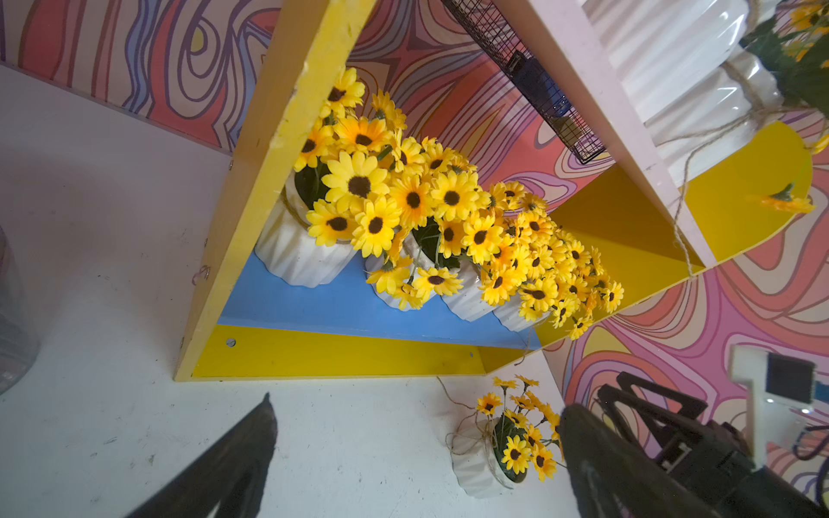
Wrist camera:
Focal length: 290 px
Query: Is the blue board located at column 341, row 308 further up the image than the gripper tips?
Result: Yes
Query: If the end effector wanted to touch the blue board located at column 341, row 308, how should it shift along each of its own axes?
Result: Left by 3.0 inches, then down by 3.6 inches, then forward by 7.0 inches
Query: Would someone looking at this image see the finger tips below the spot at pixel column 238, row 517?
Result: No
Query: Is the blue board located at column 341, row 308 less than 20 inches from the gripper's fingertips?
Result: Yes
